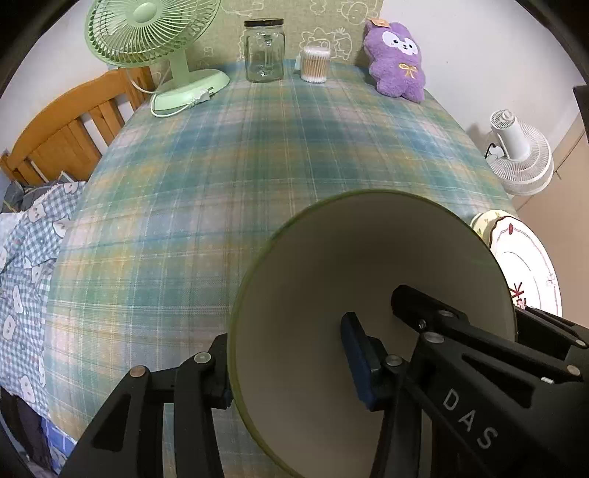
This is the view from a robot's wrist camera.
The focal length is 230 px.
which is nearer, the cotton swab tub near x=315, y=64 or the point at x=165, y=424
point at x=165, y=424
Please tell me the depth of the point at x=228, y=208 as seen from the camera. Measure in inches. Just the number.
8.2
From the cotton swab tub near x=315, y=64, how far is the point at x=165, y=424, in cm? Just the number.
55.2
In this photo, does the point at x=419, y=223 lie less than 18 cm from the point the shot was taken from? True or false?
True
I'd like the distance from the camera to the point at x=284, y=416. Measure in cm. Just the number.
7.4
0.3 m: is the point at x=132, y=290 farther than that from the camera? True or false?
False
